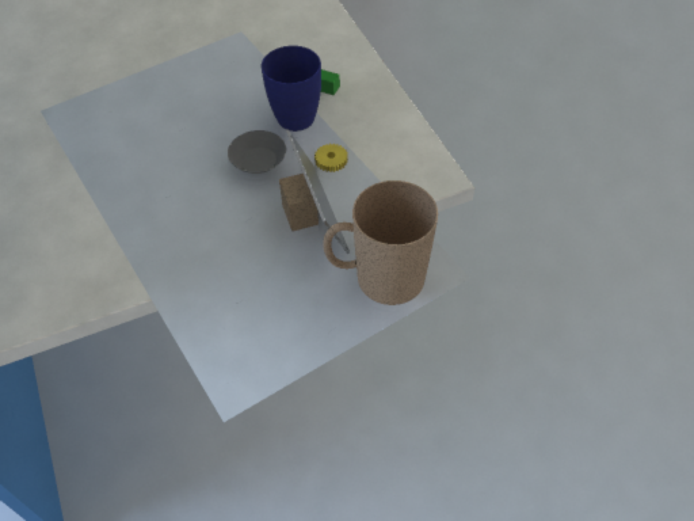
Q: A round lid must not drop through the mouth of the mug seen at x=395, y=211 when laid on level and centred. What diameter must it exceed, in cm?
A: 9
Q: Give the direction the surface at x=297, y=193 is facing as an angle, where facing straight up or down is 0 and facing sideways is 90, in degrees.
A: 0
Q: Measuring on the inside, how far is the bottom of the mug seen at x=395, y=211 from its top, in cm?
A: 13
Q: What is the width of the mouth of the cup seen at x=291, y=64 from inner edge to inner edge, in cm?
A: 8
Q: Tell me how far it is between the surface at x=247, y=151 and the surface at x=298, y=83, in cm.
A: 13
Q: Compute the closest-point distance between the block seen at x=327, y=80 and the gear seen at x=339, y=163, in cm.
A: 12
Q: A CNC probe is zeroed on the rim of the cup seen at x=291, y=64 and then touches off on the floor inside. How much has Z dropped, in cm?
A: 10
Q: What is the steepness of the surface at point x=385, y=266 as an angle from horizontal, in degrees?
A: 87
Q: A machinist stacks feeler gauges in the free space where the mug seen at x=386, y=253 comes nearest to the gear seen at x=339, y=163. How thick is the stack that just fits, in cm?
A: 15
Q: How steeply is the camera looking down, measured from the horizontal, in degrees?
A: 54
